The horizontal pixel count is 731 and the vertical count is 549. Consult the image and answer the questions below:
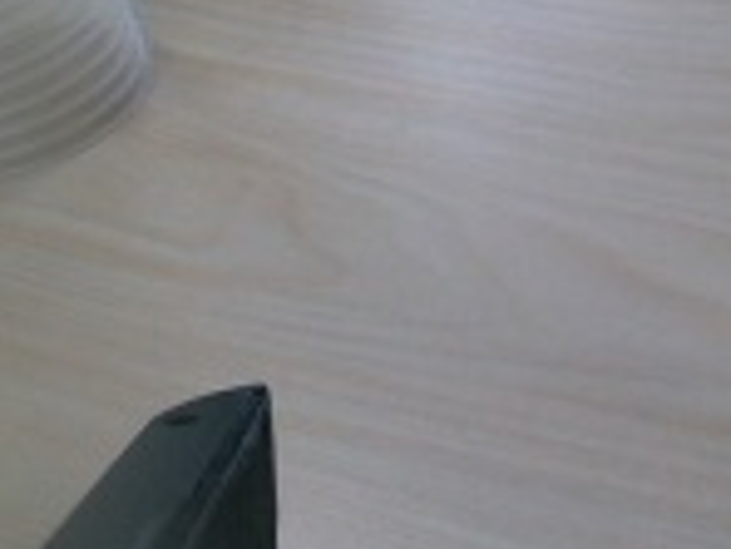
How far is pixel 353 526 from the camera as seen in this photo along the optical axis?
0.565 feet

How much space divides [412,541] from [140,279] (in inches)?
3.52

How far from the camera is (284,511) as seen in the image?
177 mm

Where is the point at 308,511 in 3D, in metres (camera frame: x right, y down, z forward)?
(-0.009, 0.039, 0.176)

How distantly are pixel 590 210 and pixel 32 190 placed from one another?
0.13 meters

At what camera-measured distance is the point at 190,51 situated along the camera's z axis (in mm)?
287

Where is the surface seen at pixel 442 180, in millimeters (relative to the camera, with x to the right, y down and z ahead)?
(17, -19, 230)

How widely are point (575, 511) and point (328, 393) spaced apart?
0.05 metres

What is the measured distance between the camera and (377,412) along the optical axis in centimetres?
18.9

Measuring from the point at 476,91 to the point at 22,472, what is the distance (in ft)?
0.42

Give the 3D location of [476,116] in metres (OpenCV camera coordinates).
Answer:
(0.025, -0.035, 0.243)

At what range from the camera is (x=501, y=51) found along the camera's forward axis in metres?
0.26

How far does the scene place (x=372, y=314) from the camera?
0.21 meters

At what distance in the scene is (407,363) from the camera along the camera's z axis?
0.20m

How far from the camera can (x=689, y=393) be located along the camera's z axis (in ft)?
0.58

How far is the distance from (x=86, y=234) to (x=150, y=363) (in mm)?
45

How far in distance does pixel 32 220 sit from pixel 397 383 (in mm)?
102

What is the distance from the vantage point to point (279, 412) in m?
0.19
